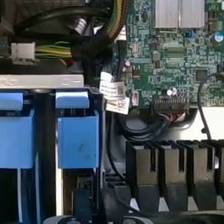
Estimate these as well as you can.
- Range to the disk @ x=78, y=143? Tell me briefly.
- The camera is separated from the disk @ x=78, y=143 by 0.168 m.
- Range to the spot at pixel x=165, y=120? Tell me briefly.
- The camera is separated from the spot at pixel x=165, y=120 by 0.309 m.
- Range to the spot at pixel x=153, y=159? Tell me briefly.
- The camera is separated from the spot at pixel x=153, y=159 by 0.243 m.
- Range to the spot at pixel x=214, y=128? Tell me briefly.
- The camera is separated from the spot at pixel x=214, y=128 by 0.337 m.
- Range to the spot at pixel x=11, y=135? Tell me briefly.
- The camera is separated from the spot at pixel x=11, y=135 by 0.161 m.
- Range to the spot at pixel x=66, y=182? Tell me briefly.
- The camera is separated from the spot at pixel x=66, y=182 by 0.176 m.
